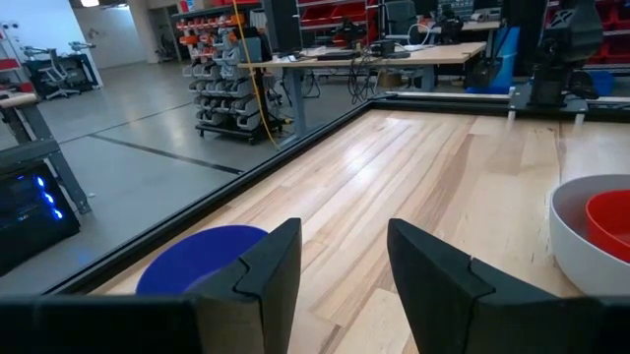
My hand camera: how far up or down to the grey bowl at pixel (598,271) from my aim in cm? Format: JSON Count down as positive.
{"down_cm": 8.6}
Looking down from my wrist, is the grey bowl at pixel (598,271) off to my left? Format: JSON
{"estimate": false}
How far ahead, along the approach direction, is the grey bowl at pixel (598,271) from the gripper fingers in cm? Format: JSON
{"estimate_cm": 9.7}
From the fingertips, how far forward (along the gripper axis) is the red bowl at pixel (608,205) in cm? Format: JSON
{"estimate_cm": 17.6}
